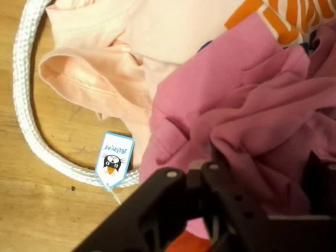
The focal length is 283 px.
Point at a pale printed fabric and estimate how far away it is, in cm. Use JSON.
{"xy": [173, 20], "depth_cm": 19.2}
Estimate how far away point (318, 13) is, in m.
0.20
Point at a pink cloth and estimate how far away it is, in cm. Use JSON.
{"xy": [265, 101], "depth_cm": 13.7}
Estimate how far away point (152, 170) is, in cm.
16.2
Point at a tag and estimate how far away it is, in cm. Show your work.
Location: (113, 159)
Edges: (106, 189), (120, 134)
Span in pixels = sqrt((120 - 106)**2 + (189 - 134)**2) = 57 px
True span ~ 5.5 cm
Depth = focal length * true span / span in pixels = 283 * 5.5 / 57 = 27.3 cm
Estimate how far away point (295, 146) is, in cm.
13.5
